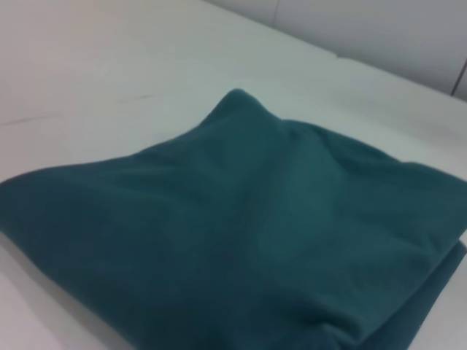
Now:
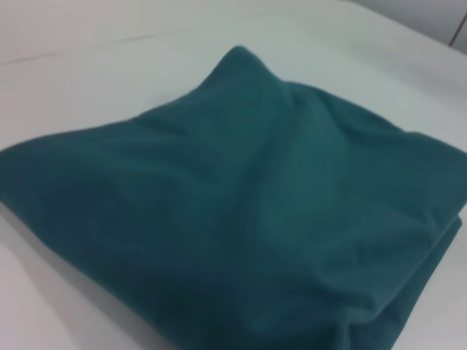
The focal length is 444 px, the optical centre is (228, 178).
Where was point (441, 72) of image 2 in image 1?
[442, 117]
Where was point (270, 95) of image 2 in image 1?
[266, 131]
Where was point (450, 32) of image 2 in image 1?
[450, 80]
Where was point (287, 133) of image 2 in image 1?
[282, 165]
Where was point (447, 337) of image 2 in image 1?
out of view
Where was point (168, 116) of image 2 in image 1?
[165, 150]
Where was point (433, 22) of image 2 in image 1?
[432, 71]
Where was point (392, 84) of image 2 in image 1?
[393, 128]
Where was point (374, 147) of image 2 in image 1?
[372, 180]
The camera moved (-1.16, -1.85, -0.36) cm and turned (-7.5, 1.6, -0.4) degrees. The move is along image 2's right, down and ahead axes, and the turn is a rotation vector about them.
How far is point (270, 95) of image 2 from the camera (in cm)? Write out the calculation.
Same point in image 1: (266, 131)
Lens distortion: small
With the camera's turn undone = (266, 131) rotated by (7.5, -1.6, 0.4) degrees = (255, 71)
Disparity in y = 71 − 95 = -24 px
Pixels from centre = 71 − 178 = -107 px
Depth = (focal length × move down − pixels from centre × move ahead) / disparity = (444 × (-1.85) − (-107) × (-0.36)) / (-24) = (-821.4 − 38.52) / (-24) = -859.92 / (-24) = 35.8 cm
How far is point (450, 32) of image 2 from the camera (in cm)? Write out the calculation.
Same point in image 1: (450, 80)
Lens distortion: small
With the camera's turn undone = (450, 80) rotated by (7.5, -1.6, 0.4) degrees = (444, 20)
Disparity in y = 20 − 32 = -12 px
Pixels from centre = 20 − 178 = -158 px
Depth = (focal length × move down − pixels from centre × move ahead) / disparity = (444 × (-1.85) − (-158) × (-0.36)) / (-12) = (-821.4 − 56.88) / (-12) = -878.28 / (-12) = 73.2 cm
